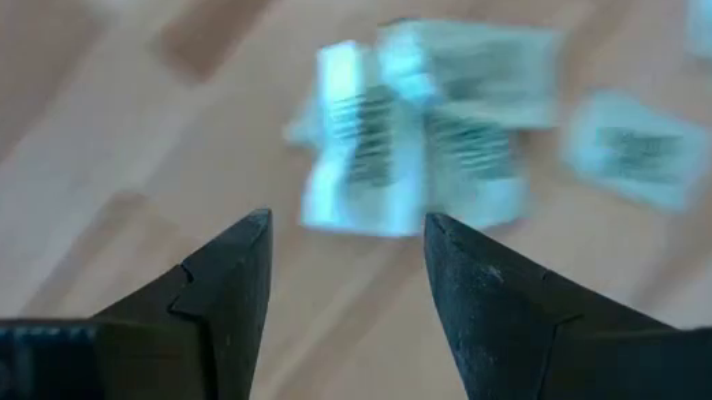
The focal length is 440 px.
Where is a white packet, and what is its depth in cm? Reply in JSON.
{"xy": [637, 152], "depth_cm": 17.7}
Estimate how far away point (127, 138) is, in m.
0.140
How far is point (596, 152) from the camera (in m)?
0.173
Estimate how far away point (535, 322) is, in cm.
6.2
